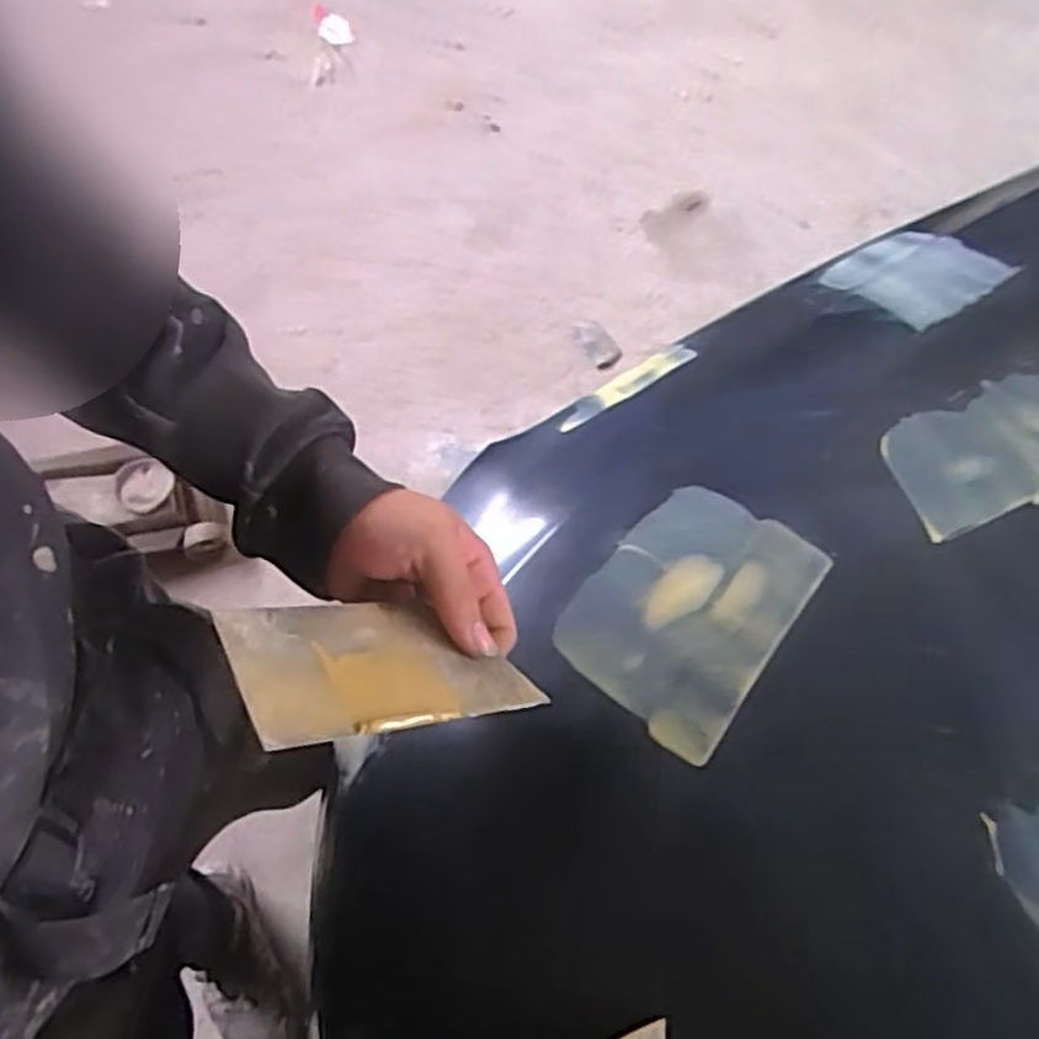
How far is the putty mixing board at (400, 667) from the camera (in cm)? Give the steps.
Endpoints: (259, 744), (547, 695)
Physical span ≈ 13.3 cm
Apparent span = sqrt((547 - 259)^2 + (744 - 695)^2) = 292 px
Focal length ≈ 830 px
Distance = focal length * physical span / apparent span = 830 * 13.3 / 292 = 37.8 cm
